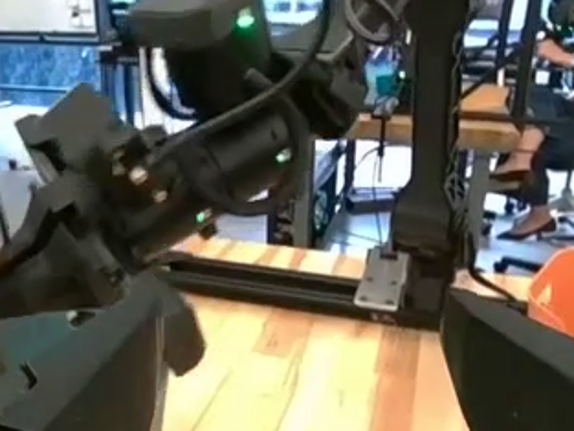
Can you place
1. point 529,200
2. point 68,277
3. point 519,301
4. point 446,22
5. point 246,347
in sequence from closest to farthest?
point 68,277
point 446,22
point 246,347
point 519,301
point 529,200

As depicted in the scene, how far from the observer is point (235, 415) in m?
0.529

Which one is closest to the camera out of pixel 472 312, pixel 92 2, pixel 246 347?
pixel 472 312

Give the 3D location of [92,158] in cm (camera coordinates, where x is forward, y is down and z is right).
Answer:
(30.9, -3.0, -10.3)

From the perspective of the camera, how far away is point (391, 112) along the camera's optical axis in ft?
6.394

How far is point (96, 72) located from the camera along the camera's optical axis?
4772 millimetres

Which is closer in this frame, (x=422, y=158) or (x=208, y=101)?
(x=208, y=101)

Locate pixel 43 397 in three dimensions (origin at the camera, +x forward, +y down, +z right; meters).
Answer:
(0.064, 0.020, -0.027)

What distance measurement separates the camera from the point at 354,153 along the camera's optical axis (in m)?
2.948

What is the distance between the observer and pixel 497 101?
2.143m

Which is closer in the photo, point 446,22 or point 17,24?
point 446,22

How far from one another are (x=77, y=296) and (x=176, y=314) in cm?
5.8

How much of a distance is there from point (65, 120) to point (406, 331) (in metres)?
0.472

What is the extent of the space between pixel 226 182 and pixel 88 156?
2.96 inches

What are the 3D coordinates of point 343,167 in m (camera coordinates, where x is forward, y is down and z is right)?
(2.930, -0.234, 0.272)

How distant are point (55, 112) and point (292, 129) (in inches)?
5.40

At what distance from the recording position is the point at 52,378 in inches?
2.72

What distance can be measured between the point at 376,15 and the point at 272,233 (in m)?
2.210

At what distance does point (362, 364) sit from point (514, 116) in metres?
1.546

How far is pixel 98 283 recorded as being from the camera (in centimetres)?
30.0

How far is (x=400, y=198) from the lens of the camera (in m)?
0.663

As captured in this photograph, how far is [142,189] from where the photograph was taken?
30.1 cm
